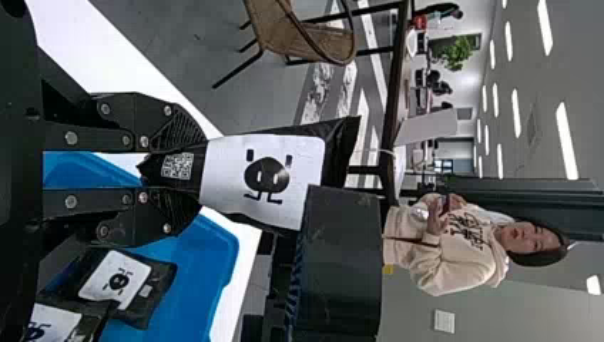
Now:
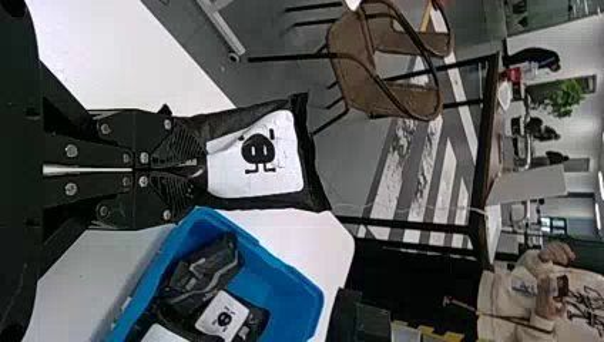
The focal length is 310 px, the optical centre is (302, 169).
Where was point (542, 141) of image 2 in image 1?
[438, 95]
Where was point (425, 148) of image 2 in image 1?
[340, 97]
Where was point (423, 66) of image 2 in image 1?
[339, 9]
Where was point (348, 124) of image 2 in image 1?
[263, 69]
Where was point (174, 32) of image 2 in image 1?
out of view
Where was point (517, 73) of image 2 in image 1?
[423, 21]
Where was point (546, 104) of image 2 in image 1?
[443, 58]
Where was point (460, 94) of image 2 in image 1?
[372, 41]
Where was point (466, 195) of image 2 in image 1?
[377, 139]
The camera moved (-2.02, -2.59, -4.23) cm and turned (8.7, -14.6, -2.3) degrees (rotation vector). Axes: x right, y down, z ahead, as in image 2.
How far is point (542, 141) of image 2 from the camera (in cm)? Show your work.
Same point in image 1: (438, 95)
Lens distortion: small
Corrected for the turn = (438, 95) rotated by (-8.7, 14.6, 2.3) degrees = (544, 144)
Parallax in y = 144 - 141 = 3 px, too small to triangulate
Estimated depth: about 795.7 cm
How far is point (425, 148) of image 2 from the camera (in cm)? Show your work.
Same point in image 1: (340, 97)
Lens distortion: small
Corrected for the turn = (340, 97) rotated by (-8.7, 14.6, 2.3) degrees = (425, 146)
Parallax in y = 146 - 148 = -2 px, too small to triangulate
Estimated depth: about 361.7 cm
